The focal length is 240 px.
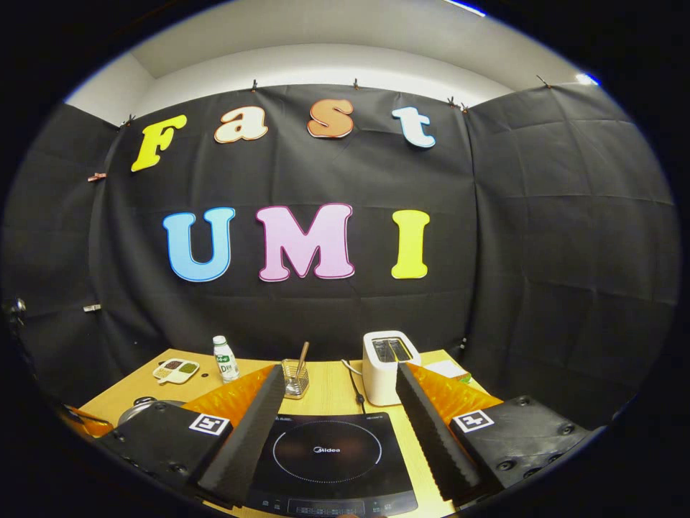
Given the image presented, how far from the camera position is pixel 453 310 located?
981mm

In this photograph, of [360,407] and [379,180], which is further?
[379,180]

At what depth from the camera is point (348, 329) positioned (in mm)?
919

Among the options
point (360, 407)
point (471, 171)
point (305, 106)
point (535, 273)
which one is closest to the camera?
point (360, 407)

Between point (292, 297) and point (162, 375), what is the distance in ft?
2.076

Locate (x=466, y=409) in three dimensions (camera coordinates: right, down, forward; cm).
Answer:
(5.4, 7.4, 6.9)

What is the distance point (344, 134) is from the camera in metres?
0.871

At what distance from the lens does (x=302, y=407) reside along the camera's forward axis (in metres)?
0.498

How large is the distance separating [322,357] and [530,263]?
1009 mm

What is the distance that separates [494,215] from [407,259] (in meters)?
0.506

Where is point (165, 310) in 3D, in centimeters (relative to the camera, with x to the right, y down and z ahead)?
(-80.1, 25.5, 77.6)

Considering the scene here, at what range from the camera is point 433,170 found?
3.079ft

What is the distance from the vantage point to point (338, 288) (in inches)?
35.47

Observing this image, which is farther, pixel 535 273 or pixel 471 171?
pixel 471 171

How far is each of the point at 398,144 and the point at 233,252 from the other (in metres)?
0.880

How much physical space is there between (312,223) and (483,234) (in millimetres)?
794

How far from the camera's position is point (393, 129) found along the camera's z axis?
0.905 m

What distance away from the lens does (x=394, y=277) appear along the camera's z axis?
3.040 ft

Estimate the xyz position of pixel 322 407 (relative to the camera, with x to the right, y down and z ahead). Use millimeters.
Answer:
(-58, 454, 501)

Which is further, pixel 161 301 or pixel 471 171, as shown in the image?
pixel 471 171

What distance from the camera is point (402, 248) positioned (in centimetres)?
92.4

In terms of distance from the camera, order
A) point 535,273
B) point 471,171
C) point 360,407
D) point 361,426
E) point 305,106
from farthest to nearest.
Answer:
point 471,171
point 305,106
point 535,273
point 360,407
point 361,426

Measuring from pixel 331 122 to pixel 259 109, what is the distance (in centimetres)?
35.1
